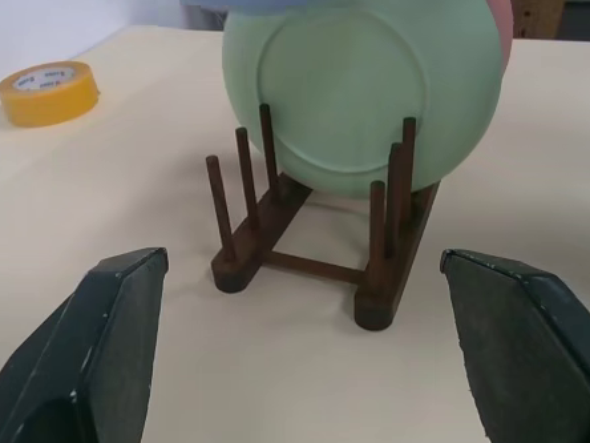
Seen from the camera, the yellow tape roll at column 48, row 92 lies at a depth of 54 centimetres.
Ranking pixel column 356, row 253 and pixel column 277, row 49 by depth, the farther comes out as pixel column 356, row 253.
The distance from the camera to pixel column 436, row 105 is 30 centimetres.
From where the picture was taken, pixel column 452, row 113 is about 30 centimetres away.
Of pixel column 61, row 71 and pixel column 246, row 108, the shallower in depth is pixel column 246, row 108.
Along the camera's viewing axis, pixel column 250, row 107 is 34 centimetres out.
